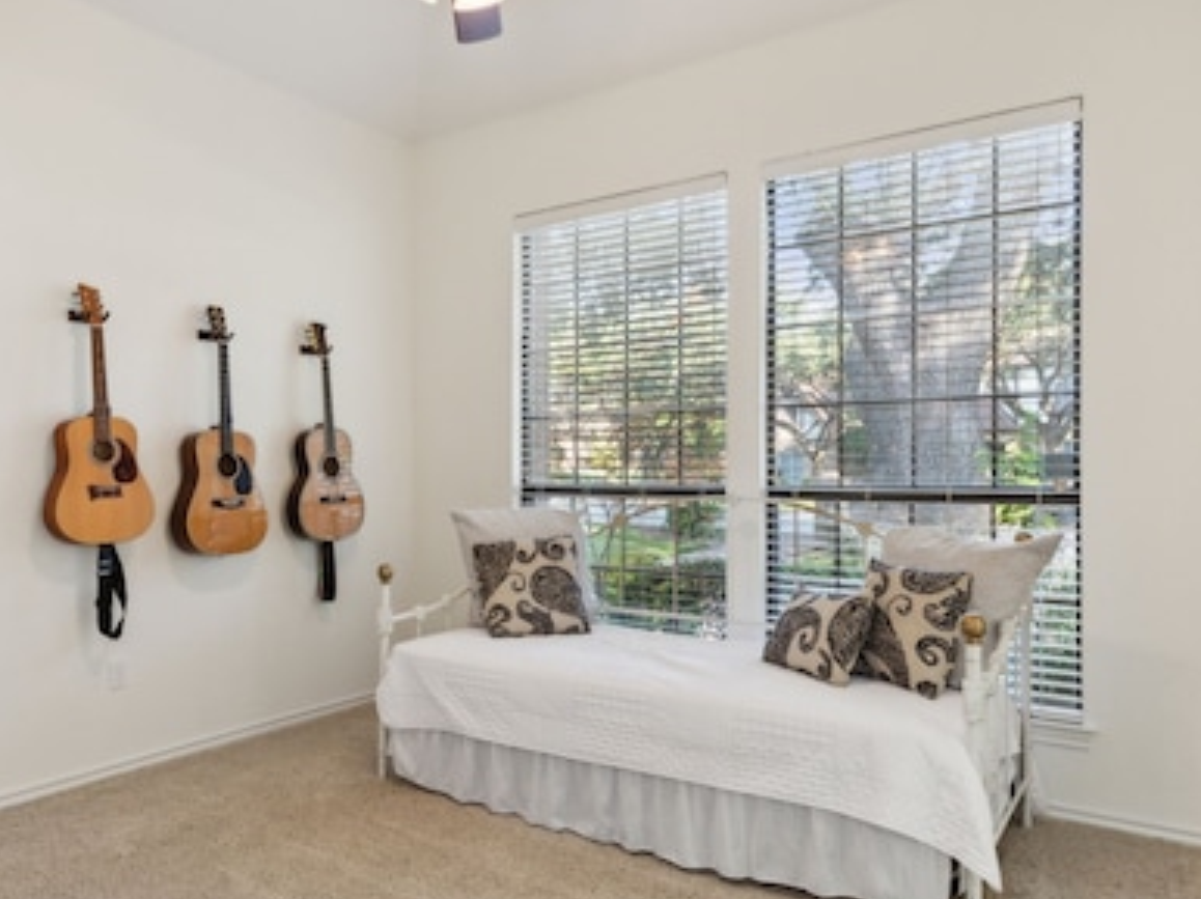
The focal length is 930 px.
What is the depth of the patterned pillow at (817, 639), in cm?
276.6
